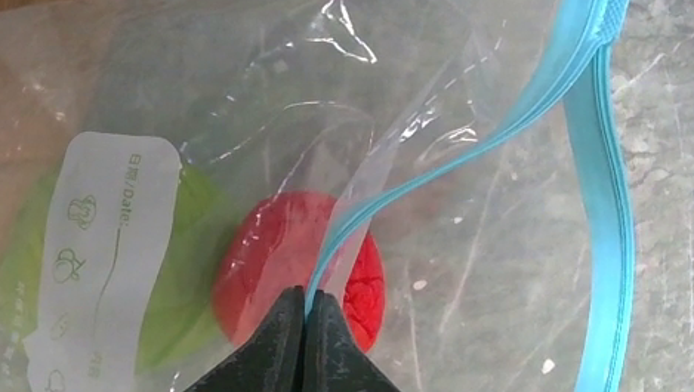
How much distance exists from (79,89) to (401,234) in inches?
7.10

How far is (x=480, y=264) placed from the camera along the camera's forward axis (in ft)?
1.229

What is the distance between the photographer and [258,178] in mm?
328

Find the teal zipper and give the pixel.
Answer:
(601, 194)

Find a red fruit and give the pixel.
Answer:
[268, 268]

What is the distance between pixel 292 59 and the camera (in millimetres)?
328

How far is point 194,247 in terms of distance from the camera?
31.8cm

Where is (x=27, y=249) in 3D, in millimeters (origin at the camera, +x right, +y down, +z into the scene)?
(-148, 25, 292)

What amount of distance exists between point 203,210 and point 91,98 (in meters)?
0.074

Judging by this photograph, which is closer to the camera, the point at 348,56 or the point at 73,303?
the point at 73,303

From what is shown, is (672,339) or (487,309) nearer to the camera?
(487,309)

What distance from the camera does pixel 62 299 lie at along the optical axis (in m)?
0.299

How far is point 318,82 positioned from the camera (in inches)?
13.15

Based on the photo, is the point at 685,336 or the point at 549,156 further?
the point at 685,336

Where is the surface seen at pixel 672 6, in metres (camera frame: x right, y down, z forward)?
(0.204, -0.119, 0.407)

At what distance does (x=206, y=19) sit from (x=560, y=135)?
215mm

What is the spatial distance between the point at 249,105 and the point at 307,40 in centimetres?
4.5

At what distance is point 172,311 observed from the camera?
0.313 m

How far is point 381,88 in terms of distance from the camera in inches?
13.52

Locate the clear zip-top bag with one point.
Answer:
(453,90)
